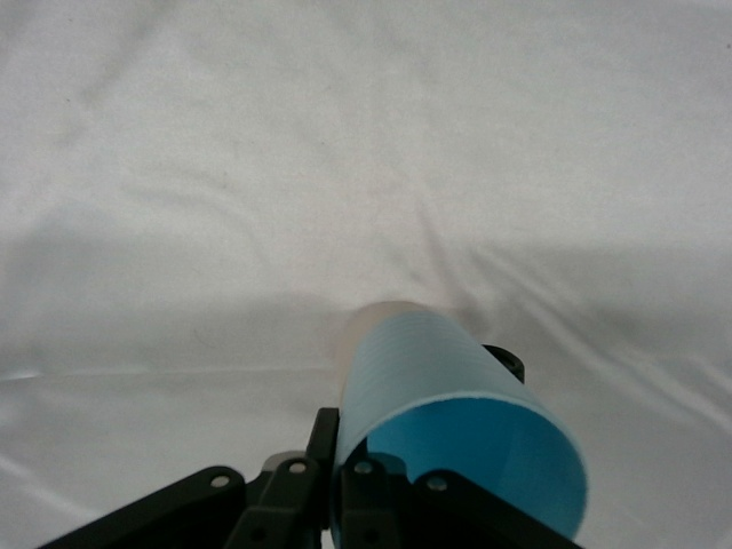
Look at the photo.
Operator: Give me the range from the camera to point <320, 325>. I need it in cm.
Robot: 32.8
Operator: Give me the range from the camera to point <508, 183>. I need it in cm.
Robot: 33.1
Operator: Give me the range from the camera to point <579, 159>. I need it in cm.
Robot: 33.5
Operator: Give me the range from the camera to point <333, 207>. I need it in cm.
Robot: 31.6
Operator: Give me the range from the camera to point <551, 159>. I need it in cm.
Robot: 33.2
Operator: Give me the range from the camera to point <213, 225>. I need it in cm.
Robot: 30.6
